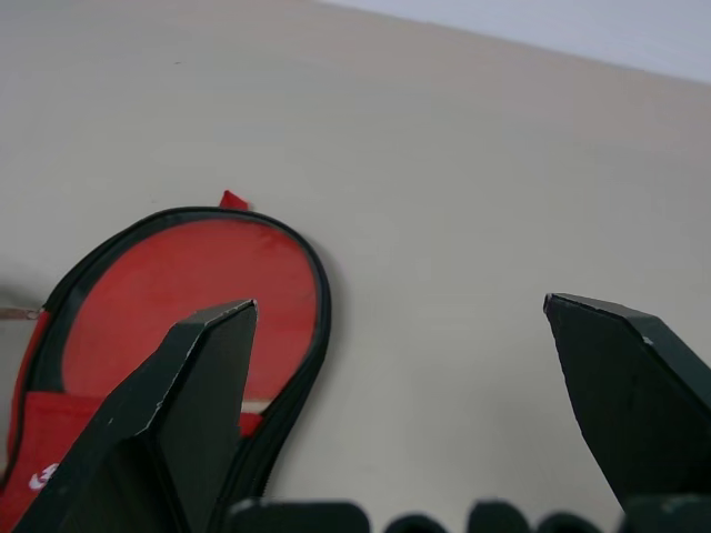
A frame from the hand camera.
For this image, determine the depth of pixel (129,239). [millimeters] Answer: That's 291 millimeters.
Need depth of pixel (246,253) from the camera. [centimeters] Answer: Somewhere near 28.7 centimeters.
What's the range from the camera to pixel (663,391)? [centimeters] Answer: About 6.4 centimeters from the camera.
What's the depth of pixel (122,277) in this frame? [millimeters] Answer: 275 millimeters from the camera.
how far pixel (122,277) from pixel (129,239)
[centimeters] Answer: Around 2.9 centimeters, point to point.
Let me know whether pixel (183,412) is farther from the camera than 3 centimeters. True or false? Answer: true
